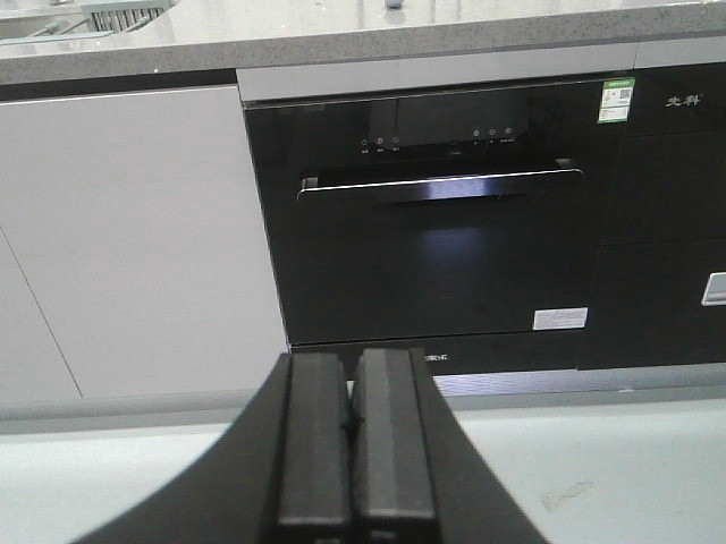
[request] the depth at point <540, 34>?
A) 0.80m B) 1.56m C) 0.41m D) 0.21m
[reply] A
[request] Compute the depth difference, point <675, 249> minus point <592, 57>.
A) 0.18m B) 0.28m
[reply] A
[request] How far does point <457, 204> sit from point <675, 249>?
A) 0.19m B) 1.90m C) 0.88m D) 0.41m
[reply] D
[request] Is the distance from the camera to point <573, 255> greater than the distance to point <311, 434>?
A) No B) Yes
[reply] B
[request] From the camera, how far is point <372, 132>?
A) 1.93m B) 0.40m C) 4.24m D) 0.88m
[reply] D
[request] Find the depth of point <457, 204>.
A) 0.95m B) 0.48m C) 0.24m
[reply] A
